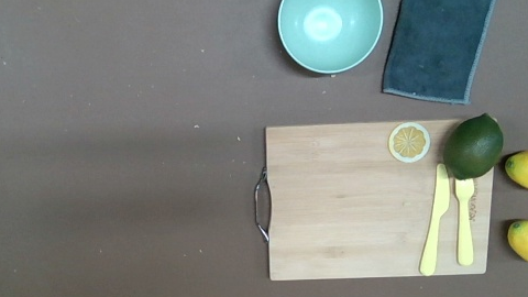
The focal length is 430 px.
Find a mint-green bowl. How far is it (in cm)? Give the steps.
Position in the image: (331, 4)
Opposite edges: (278, 19), (382, 19)
Size in pixels = 382 - 278 = 104 px
True size: about 13.2 cm
Distance = focal length * true size / size in pixels = 430 * 13.2 / 104 = 54.6 cm
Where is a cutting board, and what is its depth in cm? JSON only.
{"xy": [351, 206], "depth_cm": 62.9}
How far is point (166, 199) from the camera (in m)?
0.642
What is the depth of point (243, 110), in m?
0.613
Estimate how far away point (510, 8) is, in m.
0.577
